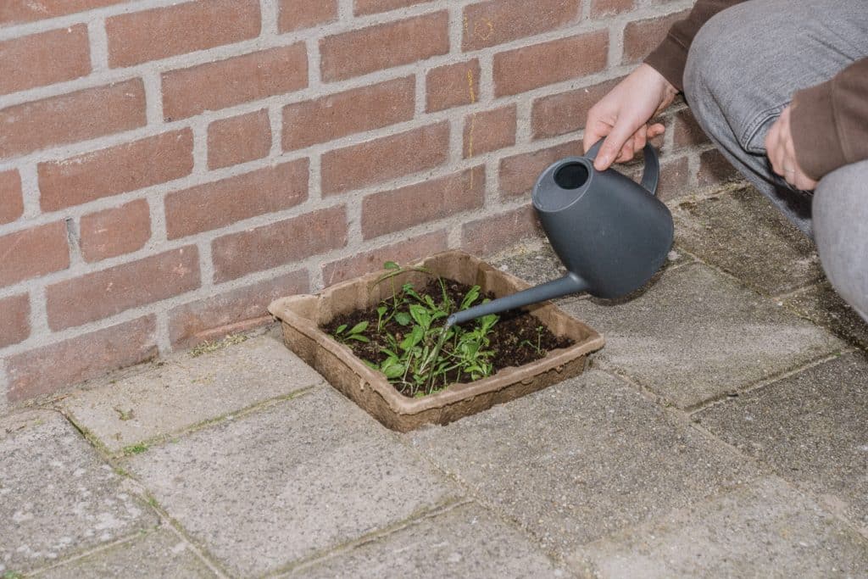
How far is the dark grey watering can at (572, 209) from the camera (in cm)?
294.5
